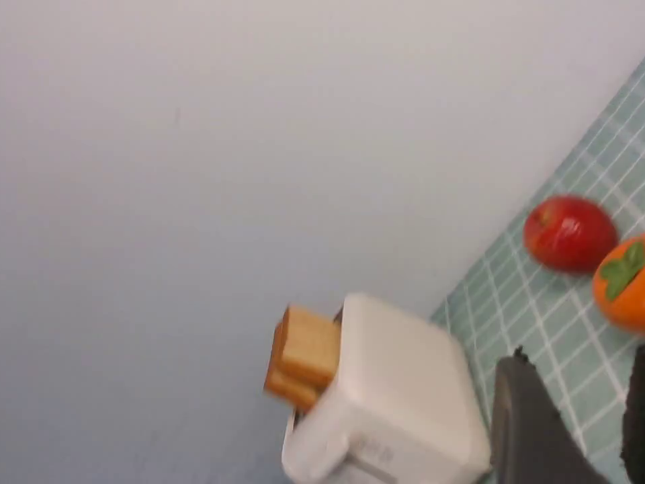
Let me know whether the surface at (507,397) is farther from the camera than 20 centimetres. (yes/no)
No.
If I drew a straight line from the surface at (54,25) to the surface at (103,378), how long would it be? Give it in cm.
Just about 55.2 centimetres.
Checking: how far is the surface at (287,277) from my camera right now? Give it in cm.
Around 88.7 centimetres.
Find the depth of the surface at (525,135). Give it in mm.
Close to 744 millimetres.
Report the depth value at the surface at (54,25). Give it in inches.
About 29.6 inches from the camera.
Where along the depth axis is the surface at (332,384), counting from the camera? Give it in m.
The surface at (332,384) sits about 0.540 metres away.
